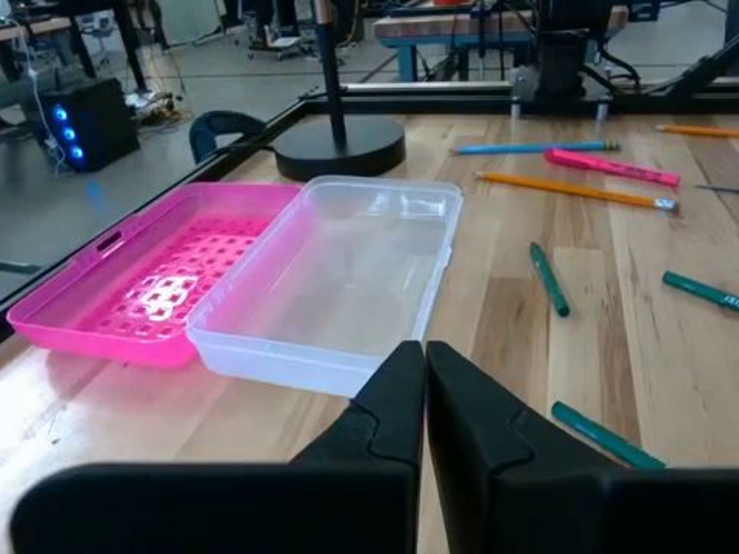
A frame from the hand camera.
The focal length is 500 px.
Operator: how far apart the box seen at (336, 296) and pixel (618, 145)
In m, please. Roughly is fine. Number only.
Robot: 0.37
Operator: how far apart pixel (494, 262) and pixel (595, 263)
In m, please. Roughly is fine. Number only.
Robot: 0.07
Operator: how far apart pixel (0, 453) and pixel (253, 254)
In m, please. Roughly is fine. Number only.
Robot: 0.18
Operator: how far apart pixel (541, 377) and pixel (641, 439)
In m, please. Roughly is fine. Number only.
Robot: 0.06
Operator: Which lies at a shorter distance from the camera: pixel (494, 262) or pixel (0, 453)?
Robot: pixel (0, 453)
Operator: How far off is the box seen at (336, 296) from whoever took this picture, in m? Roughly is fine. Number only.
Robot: 0.35
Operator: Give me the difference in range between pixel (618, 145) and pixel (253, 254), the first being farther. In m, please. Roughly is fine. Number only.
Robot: 0.18
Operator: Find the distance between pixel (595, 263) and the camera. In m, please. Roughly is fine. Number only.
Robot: 0.35
